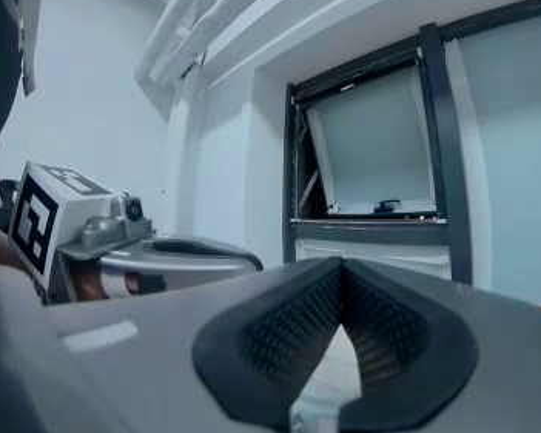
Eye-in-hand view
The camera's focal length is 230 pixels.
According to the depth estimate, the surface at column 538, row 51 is 13.5 inches from the camera.
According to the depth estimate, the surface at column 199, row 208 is 69.1 inches from the camera.
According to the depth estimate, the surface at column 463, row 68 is 24.0 inches from the camera.
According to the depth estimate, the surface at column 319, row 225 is 48.9 inches from the camera.
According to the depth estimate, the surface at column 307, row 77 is 49.3 inches from the camera.
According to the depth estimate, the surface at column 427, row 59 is 25.8 inches from the camera.
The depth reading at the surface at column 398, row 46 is 30.4 inches.
